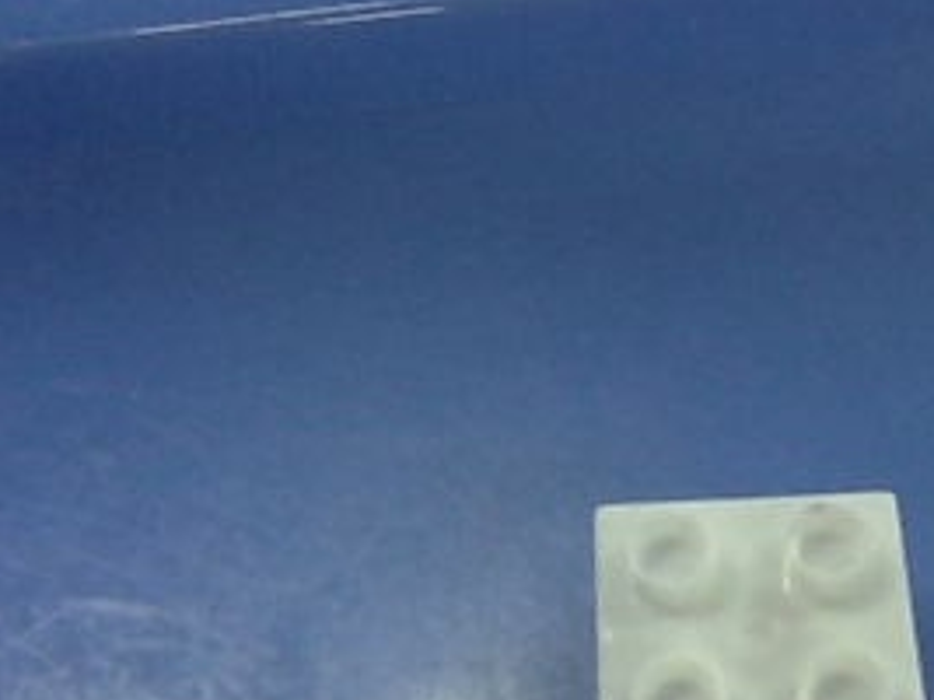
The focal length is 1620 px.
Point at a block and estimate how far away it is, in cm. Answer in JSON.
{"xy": [757, 628], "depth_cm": 16.4}
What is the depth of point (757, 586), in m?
0.17
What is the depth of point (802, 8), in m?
0.24
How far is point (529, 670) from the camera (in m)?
0.18
